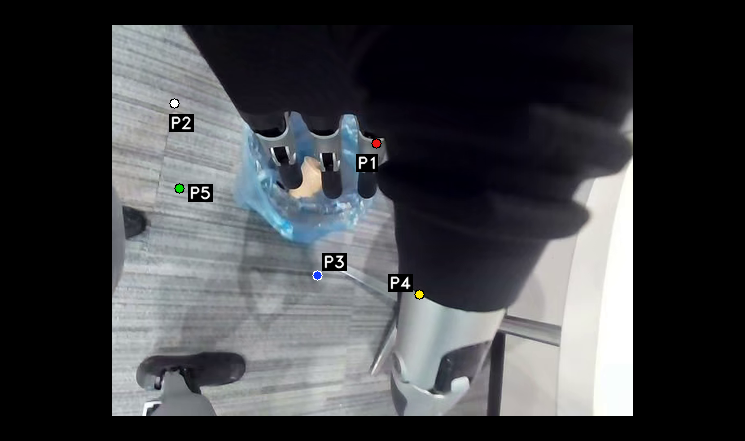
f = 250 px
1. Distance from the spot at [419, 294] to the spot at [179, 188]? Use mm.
~596 millimetres.
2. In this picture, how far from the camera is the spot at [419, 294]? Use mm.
~77 millimetres.
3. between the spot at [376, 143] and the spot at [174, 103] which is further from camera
The spot at [174, 103].
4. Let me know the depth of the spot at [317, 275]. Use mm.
~631 millimetres.
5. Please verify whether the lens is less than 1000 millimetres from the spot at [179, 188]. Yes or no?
Yes.
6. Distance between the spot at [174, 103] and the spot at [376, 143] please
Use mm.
~591 millimetres.
